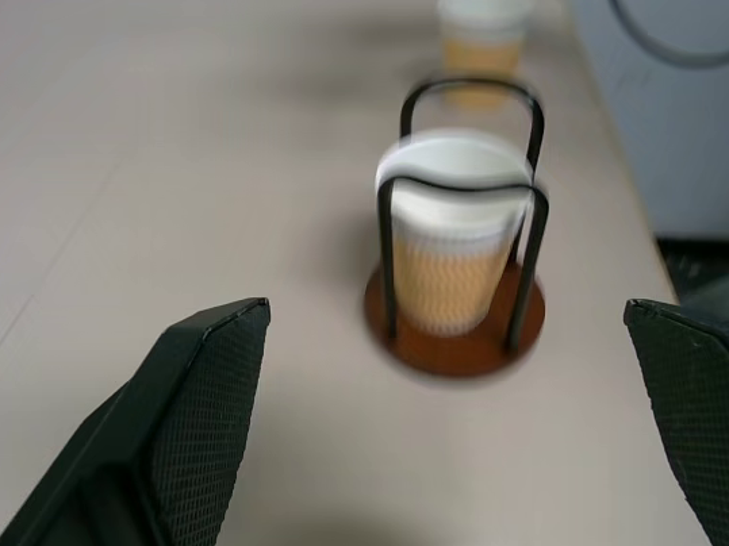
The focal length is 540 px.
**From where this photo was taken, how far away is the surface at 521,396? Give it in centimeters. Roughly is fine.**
27

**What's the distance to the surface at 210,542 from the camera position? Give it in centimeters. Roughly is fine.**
8

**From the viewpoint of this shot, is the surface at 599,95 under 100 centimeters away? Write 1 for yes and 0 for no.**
1

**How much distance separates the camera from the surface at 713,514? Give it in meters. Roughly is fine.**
0.07

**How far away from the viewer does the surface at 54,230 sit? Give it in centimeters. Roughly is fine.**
37

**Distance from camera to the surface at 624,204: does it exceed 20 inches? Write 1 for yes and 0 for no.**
0

